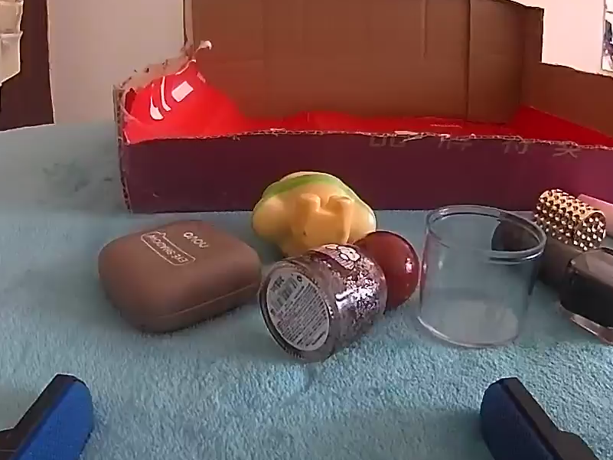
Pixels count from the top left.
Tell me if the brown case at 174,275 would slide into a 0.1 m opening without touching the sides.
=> Yes.
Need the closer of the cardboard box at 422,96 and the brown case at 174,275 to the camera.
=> The brown case.
